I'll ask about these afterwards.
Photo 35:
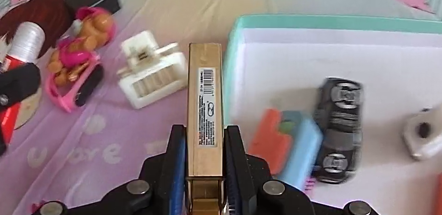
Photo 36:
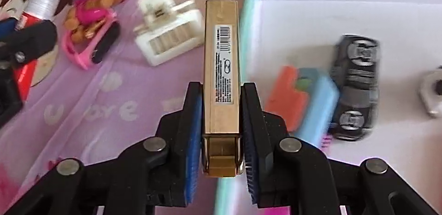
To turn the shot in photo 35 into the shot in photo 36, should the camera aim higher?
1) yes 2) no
2

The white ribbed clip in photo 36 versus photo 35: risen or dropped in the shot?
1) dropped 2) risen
2

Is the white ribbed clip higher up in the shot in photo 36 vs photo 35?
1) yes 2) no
1

